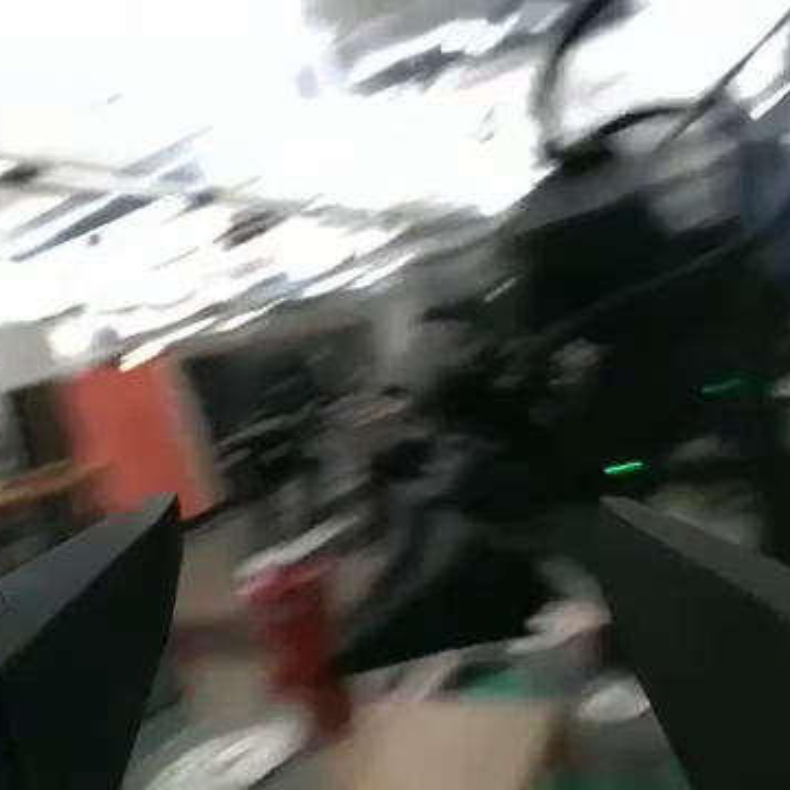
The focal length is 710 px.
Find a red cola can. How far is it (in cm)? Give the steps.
Position in the image: (286, 573)
Edge pixels: (282, 549), (303, 708)
Size in the image = √((303 − 282)² + (708 − 549)²) = 160 px
True size ≈ 10.2 cm
Depth = focal length × true size / size in the image = 710 × 10.2 / 160 = 45.3 cm
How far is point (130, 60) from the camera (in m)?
3.055
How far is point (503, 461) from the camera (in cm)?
27.6
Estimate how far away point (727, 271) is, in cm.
27.8
